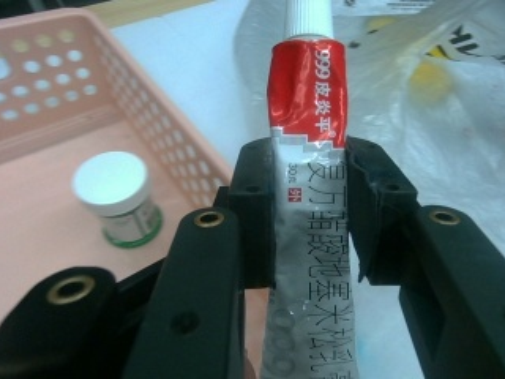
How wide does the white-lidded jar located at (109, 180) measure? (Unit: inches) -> 1.3 inches.
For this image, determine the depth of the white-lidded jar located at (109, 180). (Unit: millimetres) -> 197 millimetres.
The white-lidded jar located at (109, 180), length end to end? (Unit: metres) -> 0.064 metres.
